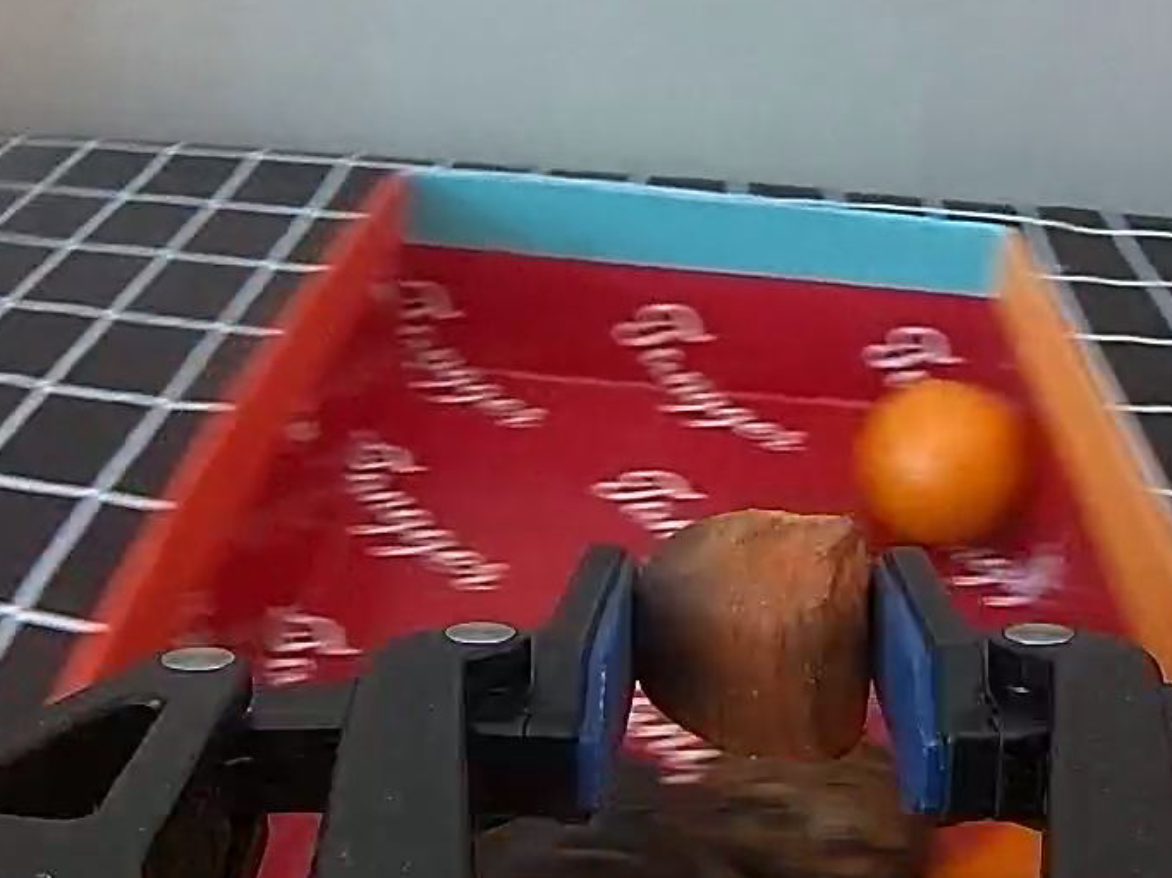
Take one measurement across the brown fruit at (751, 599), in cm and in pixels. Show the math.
Real size ≈ 2.6 cm
Edges: (749, 754), (753, 510)
Apparent size = √((753 − 749)² + (754 − 510)²) = 244 px
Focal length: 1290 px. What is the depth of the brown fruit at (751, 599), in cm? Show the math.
Depth = focal length × real size / apparent size = 1290 × 2.6 / 244 = 13.7 cm
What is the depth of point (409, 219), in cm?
33.1
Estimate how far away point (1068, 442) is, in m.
0.270
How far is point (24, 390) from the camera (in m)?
0.311
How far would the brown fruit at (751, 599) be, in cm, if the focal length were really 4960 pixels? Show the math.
Depth = focal length × real size / apparent size = 4960 × 2.6 / 244 = 52.9 cm
